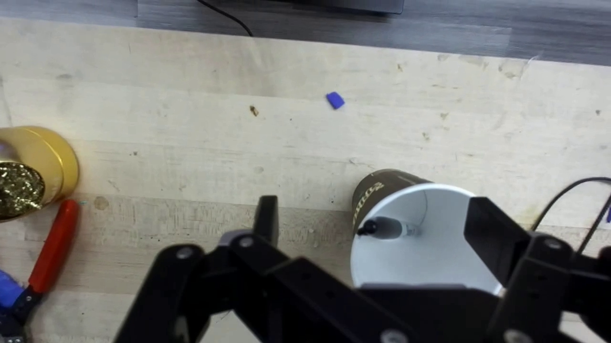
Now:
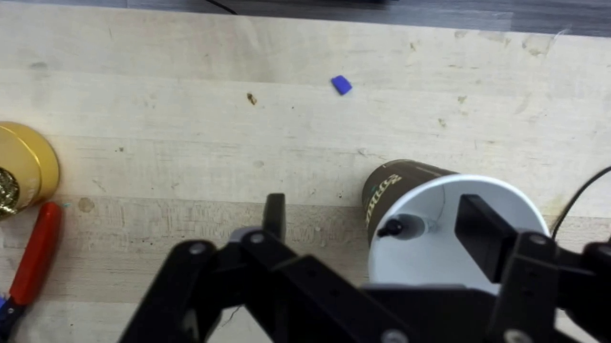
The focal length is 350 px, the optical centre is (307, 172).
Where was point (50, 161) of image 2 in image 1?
[71, 162]
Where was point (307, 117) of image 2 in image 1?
[303, 129]
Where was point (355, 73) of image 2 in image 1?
[348, 90]
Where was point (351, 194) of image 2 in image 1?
[342, 199]
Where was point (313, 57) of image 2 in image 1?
[310, 75]
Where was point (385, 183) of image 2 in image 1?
[370, 189]
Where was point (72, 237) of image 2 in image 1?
[87, 232]
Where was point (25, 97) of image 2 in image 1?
[51, 104]
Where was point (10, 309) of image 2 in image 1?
[28, 297]
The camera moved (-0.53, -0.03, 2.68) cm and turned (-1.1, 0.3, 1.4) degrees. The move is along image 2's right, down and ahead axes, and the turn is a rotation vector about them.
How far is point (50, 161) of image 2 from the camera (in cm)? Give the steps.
Same point in image 1: (71, 162)
Lens distortion: small
Without the rotation = (71, 162) rotated by (1.1, -0.3, -1.4) degrees = (68, 161)
Disparity in x = 68 - 50 = 18 px
Pixels from centre = 68 - 307 = -239 px
Depth = (focal length · move right - pixels from centre · move ahead) / disparity = (350 · (-0.53) - (-239) · 2.68) / 18 = (-185.5 - (-640.52)) / 18 = 455.02 / 18 = 25.3 cm
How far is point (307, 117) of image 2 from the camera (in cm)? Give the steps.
Same point in image 1: (303, 129)
Lens distortion: small
Without the rotation = (303, 129) rotated by (1.1, -0.3, -1.4) degrees = (300, 122)
Disparity in x = 300 - 307 = -7 px, too small to triangulate
Estimated depth ≈ 25.9 cm
